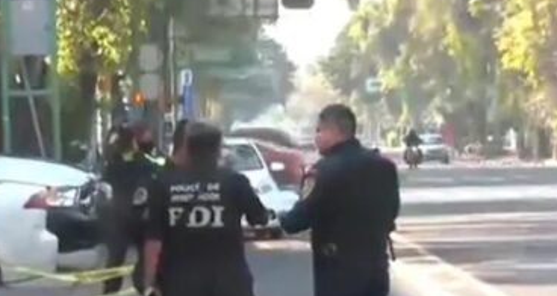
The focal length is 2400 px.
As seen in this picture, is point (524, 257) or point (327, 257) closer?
point (327, 257)

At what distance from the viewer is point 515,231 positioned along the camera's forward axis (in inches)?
1331

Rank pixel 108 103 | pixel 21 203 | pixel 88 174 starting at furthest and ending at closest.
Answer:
1. pixel 108 103
2. pixel 88 174
3. pixel 21 203

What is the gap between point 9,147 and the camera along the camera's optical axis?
32.4 meters

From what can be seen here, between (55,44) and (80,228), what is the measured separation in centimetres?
810

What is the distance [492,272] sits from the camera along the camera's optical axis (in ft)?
82.5

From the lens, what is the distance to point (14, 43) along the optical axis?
29174 millimetres

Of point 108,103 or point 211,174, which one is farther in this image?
point 108,103

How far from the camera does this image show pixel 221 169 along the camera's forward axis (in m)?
12.2

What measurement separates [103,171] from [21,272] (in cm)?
329

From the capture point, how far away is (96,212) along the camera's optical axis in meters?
22.4

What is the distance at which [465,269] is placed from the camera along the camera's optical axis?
25800 millimetres

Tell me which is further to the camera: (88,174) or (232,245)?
(88,174)

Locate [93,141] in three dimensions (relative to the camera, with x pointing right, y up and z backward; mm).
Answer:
(-3226, 118, -41699)

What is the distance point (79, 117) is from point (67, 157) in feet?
7.93

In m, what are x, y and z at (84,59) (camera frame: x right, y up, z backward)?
(-3.36, 1.53, -41.41)

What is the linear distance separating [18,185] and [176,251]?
9285 mm

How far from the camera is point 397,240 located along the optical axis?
32.1 m

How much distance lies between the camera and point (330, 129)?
1259 cm

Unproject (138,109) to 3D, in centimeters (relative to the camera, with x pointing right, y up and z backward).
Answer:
(-269, 74, -4615)

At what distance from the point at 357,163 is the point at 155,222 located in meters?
1.17

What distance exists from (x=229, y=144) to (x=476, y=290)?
39.7ft

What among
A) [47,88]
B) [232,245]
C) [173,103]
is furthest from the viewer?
[173,103]
